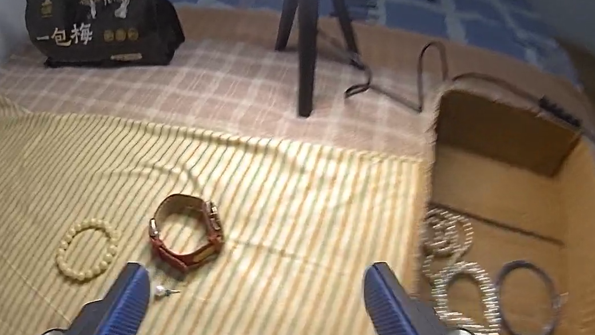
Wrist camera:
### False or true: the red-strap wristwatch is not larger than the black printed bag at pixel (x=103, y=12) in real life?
true

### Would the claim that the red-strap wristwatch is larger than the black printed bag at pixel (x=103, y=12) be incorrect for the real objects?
yes

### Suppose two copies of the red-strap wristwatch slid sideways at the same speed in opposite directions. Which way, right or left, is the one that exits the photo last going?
right

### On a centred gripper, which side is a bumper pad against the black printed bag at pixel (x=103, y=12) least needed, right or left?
right

